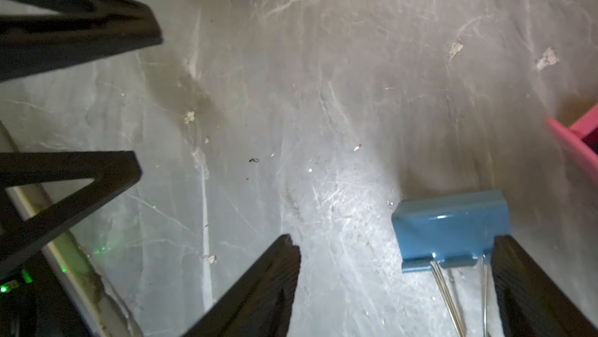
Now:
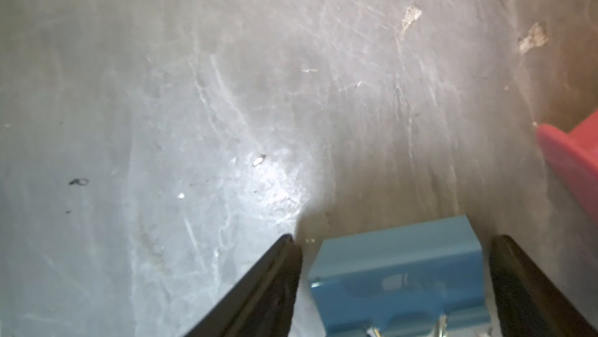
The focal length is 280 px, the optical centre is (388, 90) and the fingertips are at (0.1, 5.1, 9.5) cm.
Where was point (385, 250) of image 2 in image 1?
[441, 207]
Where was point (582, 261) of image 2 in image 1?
out of view
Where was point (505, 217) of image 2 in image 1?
[532, 193]
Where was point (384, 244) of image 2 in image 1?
[440, 204]
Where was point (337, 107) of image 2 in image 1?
[406, 112]
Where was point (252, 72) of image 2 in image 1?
[353, 91]
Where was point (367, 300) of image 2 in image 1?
[430, 241]
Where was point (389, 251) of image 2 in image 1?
[443, 207]
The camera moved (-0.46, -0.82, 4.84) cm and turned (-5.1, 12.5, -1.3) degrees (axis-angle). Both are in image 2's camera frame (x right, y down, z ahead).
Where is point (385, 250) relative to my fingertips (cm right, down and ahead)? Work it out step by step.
Same point in image 1: (441, 207)
Lens distortion: small
Corrected for the turn = (441, 207) rotated by (5.1, -12.5, 1.3) degrees = (376, 177)
Shift in y = 177 - 250 = -73 px
Pixels from centre = 177 - 90 = 87 px
Depth = (focal length × move down - pixels from centre × move ahead) / shift = (280 × (-0.82) - 87 × 4.84) / (-73) = (-229.6 - 421.08) / (-73) = -650.68 / (-73) = 8.9 cm
Right of the camera ≈ -0.1 cm
Down from the camera ≈ 4.8 cm
Offset = (right, down, depth) - fingertips = (-0.1, 4.8, 8.9) - (0.1, 5.1, 9.5) = (-0.2, -0.3, -0.6) cm
Between the fingers? yes
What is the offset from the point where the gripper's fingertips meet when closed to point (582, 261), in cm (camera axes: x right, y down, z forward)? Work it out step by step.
Same point in image 1: out of view, so can't triangulate
Estimated depth ≈ 9.9 cm
Right of the camera ≈ 6.8 cm
Down from the camera ≈ 5.6 cm
Offset = (right, down, depth) - fingertips = (6.8, 5.6, 9.9) - (0.1, 5.1, 9.5) = (6.7, 0.5, 0.4) cm
Between the fingers? no
